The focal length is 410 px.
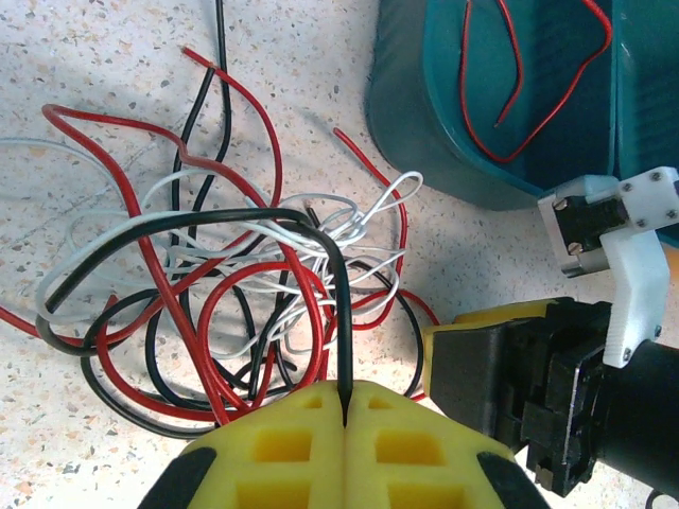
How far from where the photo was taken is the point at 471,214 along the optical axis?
11.34 inches

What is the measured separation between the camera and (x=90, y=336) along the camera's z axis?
0.156 m

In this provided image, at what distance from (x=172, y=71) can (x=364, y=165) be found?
0.368 feet

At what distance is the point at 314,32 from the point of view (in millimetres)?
236

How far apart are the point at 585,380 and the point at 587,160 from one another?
0.176 metres

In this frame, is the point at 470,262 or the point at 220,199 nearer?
the point at 220,199

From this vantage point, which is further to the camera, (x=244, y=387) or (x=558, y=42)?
(x=558, y=42)

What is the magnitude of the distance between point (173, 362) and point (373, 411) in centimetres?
13.4

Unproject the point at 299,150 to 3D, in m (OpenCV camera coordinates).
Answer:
(-0.021, -0.056, 0.224)

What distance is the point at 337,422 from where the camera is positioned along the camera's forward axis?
0.071 meters

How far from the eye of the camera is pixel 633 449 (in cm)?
15.3

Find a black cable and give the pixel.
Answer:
(342, 309)

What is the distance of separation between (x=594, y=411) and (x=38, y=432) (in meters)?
0.216

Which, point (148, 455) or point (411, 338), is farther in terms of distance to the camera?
point (411, 338)

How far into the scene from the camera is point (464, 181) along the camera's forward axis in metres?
0.230

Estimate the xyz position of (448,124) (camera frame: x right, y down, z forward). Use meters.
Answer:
(0.050, -0.060, 0.190)

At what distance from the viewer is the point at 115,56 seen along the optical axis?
0.181m

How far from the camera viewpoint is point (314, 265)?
199 mm
